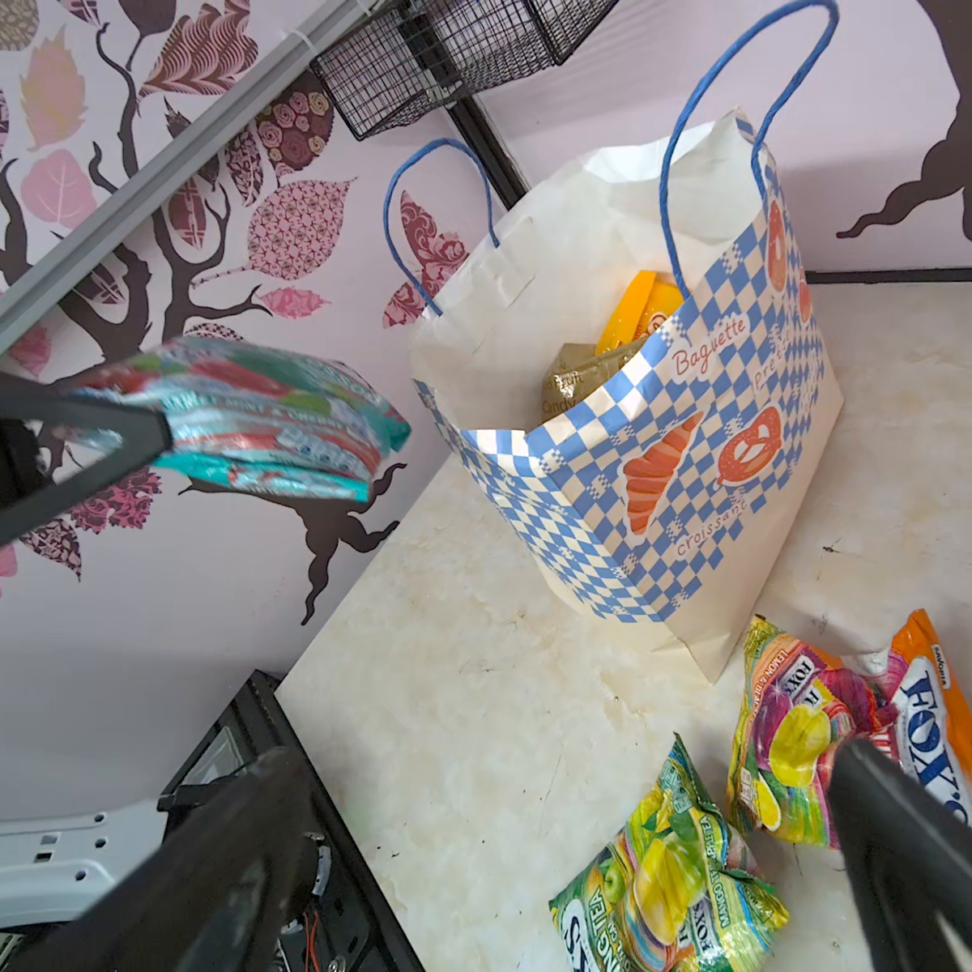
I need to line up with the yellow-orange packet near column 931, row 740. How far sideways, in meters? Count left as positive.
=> -0.204
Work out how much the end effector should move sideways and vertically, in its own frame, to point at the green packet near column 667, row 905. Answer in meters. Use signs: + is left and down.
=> [-0.061, 0.272]
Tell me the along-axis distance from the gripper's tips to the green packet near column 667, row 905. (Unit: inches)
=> 4.4
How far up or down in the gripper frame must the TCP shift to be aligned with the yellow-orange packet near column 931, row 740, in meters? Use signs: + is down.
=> 0.177
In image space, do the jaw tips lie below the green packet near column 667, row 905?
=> no
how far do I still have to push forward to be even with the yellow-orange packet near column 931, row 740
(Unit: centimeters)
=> 14.0
